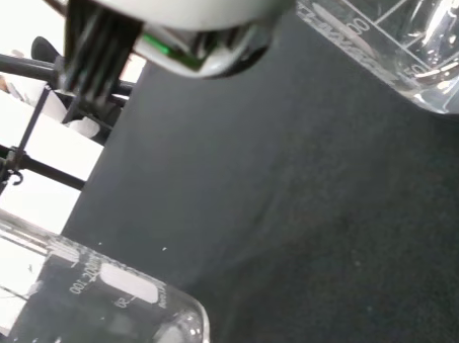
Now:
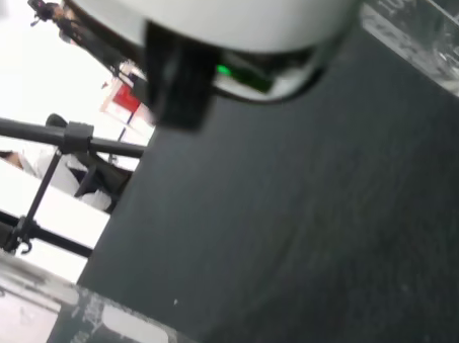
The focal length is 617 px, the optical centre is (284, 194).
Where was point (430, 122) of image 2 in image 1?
[391, 114]
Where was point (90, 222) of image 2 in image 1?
[80, 152]
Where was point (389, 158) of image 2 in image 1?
[356, 142]
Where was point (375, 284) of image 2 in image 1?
[334, 257]
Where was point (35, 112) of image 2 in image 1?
[22, 34]
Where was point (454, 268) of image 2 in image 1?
[396, 252]
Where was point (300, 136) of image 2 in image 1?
[282, 104]
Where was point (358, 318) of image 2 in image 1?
[318, 284]
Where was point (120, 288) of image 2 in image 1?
[111, 229]
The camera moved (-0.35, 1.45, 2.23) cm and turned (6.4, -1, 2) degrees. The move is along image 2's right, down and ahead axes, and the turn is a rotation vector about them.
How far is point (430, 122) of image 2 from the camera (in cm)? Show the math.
Same point in image 1: (391, 114)
Lens distortion: small
Without the rotation = (391, 114) rotated by (-6.4, 1, -2) degrees = (400, 179)
Disparity in y = 179 - 122 = 57 px
Pixels from centre = 179 - 194 = -15 px
Depth = (focal length * move down - pixels from centre * move ahead) / disparity = (617 * 1.45 - (-15) * 2.23) / 57 = (894.65 - (-33.45)) / 57 = 928.1 / 57 = 16.3 cm
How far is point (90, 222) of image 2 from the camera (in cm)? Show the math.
Same point in image 1: (80, 152)
Lens distortion: small
Without the rotation = (80, 152) rotated by (-6.4, 1, -2) degrees = (92, 228)
Disparity in y = 228 - 222 = 6 px, too small to triangulate
Depth: about 225.6 cm
